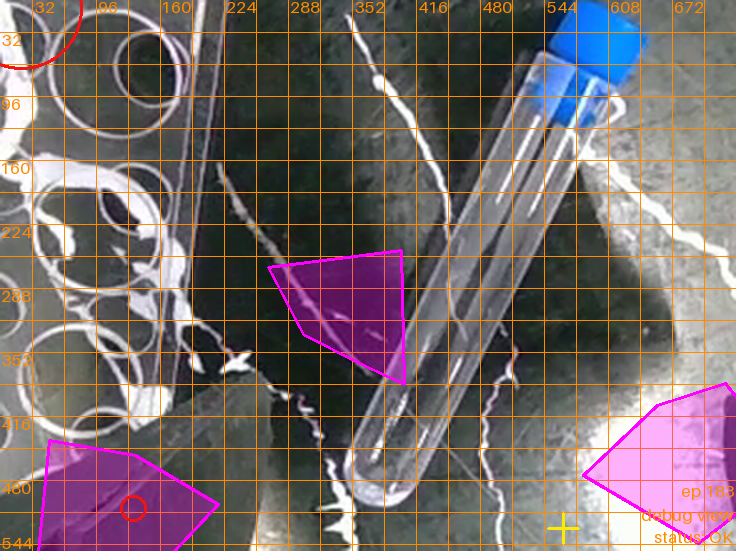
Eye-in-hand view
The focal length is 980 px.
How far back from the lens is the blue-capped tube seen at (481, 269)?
15.9 cm.

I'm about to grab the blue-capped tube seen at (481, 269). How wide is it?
About 1.5 cm, judging by the image.

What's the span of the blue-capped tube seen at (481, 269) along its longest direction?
Around 8.9 cm, longest side.

